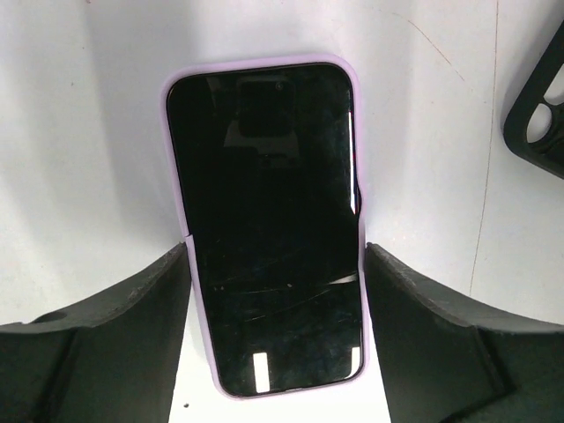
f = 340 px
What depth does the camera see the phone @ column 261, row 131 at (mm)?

132 mm

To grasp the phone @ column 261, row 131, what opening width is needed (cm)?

7.4 cm

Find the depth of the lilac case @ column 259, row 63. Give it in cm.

13.2 cm

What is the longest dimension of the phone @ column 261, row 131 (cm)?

15.3 cm

